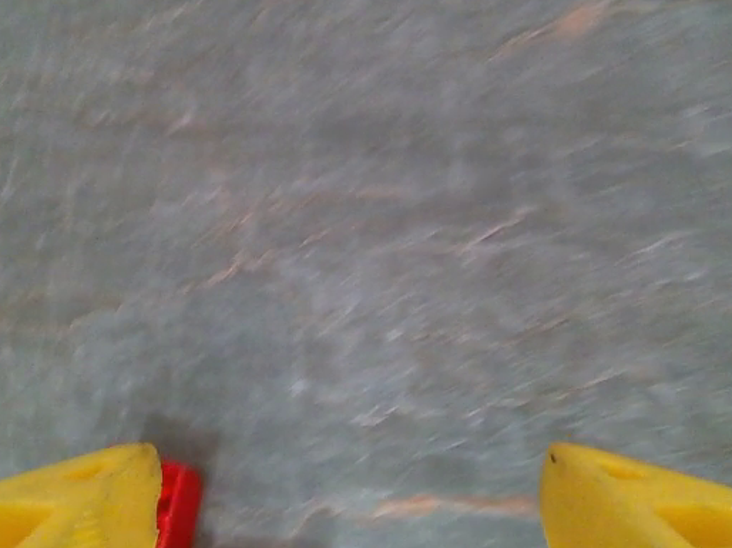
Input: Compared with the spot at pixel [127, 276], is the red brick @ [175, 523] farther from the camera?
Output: No
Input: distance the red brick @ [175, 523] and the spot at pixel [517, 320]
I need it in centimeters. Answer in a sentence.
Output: The Euclidean distance from the red brick @ [175, 523] to the spot at pixel [517, 320] measures 13.7 centimeters.
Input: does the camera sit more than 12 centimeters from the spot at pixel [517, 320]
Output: Yes
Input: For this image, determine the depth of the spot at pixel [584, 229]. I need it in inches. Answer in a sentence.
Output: In this image, the depth of the spot at pixel [584, 229] is roughly 7.4 inches.
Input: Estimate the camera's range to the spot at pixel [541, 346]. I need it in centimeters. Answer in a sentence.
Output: Relative to the camera, the spot at pixel [541, 346] sits at a depth of 18.5 centimeters.
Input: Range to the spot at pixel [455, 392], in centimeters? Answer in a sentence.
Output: From the viewpoint of this photo, the spot at pixel [455, 392] is 18.9 centimeters away.
